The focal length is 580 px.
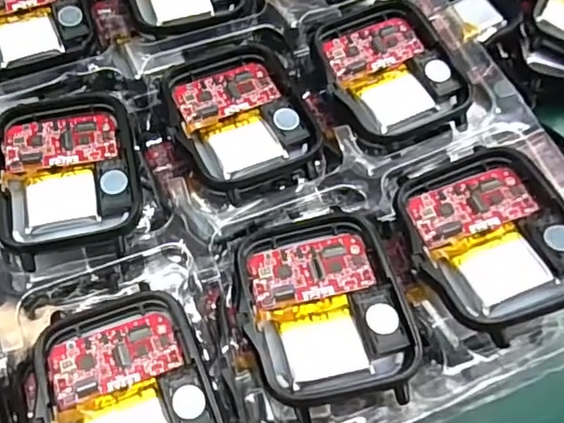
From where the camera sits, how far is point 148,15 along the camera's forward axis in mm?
172

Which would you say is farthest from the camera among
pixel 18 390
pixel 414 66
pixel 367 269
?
pixel 414 66

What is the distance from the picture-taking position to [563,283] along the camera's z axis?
0.498ft

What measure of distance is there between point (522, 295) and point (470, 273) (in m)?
0.012

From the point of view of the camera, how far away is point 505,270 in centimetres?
15.5

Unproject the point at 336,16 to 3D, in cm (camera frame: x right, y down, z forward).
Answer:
(1.6, -6.2, 18.4)

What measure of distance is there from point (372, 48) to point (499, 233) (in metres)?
0.065

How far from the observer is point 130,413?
0.129 meters

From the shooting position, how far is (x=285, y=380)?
0.139 metres

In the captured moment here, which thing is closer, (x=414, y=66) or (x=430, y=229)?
(x=430, y=229)

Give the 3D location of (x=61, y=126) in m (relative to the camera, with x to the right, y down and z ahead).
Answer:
(-0.061, -0.023, 0.149)

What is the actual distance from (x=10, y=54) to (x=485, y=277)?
144 millimetres

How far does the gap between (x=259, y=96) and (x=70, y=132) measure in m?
0.056

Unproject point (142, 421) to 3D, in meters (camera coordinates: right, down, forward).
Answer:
(-0.032, 0.048, 0.129)

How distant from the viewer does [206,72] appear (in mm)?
169

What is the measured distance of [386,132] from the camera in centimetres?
17.3

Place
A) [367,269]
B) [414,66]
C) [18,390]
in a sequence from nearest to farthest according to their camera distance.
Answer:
1. [18,390]
2. [367,269]
3. [414,66]

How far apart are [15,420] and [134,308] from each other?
3.6cm

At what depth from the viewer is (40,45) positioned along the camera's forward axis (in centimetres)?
16.2

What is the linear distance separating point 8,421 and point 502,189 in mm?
135

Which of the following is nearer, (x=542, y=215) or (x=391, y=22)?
(x=542, y=215)

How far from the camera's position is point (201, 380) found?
132mm
